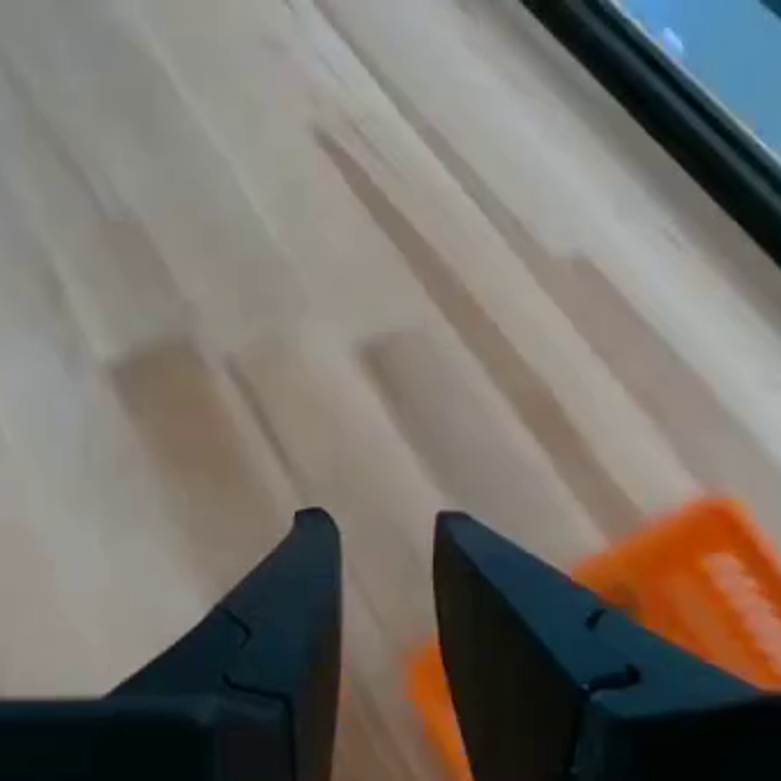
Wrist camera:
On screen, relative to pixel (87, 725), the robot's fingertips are higher.
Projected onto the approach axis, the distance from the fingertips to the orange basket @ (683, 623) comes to 117 millimeters.
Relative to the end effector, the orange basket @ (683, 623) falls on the right.
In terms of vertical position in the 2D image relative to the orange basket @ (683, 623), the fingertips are further up.
